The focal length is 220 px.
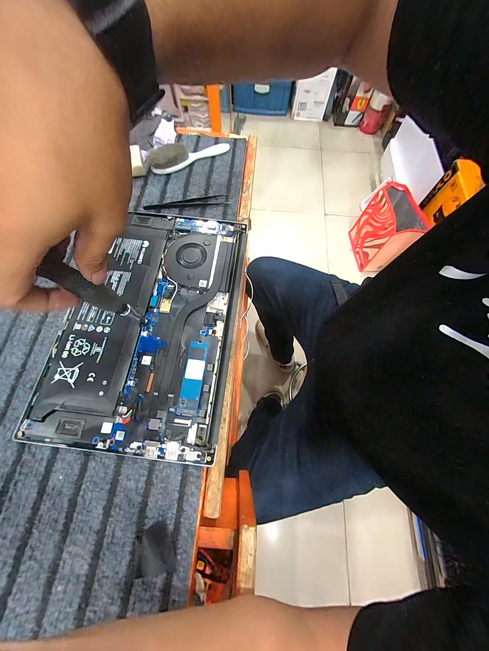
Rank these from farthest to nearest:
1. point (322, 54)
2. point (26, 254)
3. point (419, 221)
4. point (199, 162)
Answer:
1. point (419, 221)
2. point (199, 162)
3. point (322, 54)
4. point (26, 254)

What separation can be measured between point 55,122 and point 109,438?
10.06 inches

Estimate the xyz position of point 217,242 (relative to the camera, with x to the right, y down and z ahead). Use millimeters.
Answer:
(-40, -120, 317)

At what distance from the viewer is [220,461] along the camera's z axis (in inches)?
9.50

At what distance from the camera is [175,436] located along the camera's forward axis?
0.762 ft

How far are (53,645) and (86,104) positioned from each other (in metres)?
0.30

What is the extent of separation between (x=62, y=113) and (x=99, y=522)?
1.037 ft

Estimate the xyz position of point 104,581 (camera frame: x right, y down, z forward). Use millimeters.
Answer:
(-129, 236, 203)

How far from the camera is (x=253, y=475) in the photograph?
44.8 centimetres

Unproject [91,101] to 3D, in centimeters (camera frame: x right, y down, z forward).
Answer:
(-6.2, -9.1, 8.9)

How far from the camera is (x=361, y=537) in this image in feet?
2.46

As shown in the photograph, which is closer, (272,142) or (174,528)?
(174,528)

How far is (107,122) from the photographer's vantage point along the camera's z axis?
0.10 meters

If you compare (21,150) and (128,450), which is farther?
(128,450)

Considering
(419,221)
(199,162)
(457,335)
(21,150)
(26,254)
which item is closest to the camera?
(21,150)

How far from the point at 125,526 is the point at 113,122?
0.32m

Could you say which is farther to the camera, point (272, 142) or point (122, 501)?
point (272, 142)

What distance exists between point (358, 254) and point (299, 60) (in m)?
1.25

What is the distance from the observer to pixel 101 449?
228 millimetres

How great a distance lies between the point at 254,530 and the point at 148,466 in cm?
12.7

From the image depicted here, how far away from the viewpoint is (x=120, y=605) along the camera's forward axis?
0.644 ft

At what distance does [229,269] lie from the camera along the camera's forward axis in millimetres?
308

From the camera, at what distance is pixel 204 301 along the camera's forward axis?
0.29m
